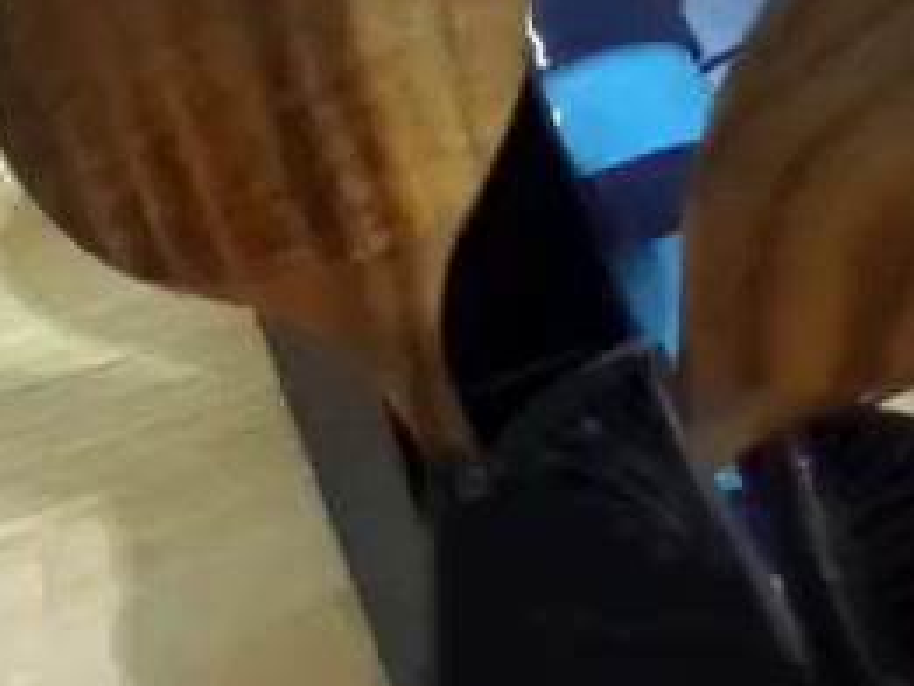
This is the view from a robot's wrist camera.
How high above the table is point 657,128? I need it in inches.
3.8 inches
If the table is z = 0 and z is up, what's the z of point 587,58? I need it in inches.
3.7 inches
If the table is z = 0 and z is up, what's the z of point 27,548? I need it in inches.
0.0 inches
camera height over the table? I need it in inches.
13.3 inches
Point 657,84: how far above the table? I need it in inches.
3.7 inches
